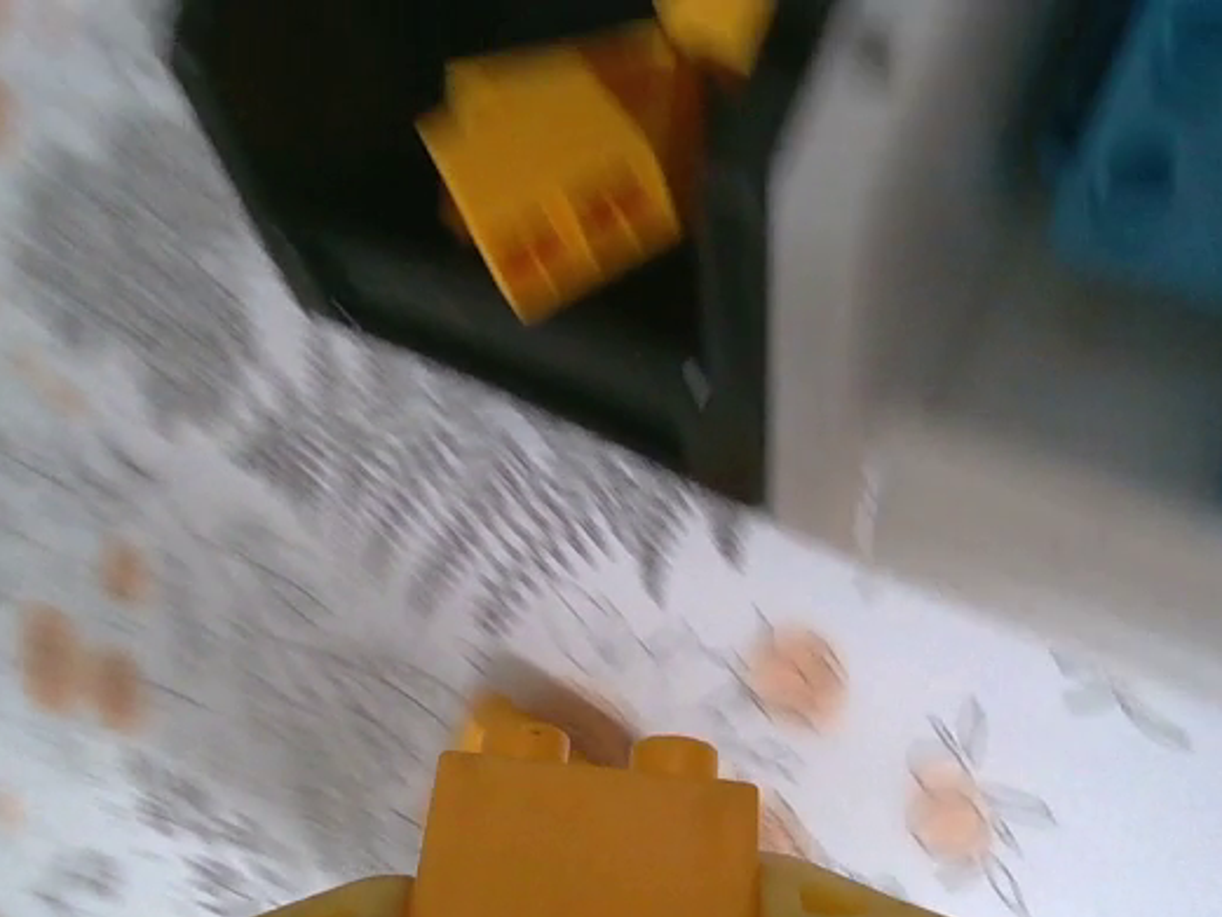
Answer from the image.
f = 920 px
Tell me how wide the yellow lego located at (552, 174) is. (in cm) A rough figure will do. around 3 centimeters
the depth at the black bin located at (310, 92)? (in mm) around 175 millimeters
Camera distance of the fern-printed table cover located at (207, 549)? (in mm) around 274 millimeters
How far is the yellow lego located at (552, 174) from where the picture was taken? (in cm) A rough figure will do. around 15 centimeters
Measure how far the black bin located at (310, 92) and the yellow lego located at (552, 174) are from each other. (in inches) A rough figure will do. around 2 inches
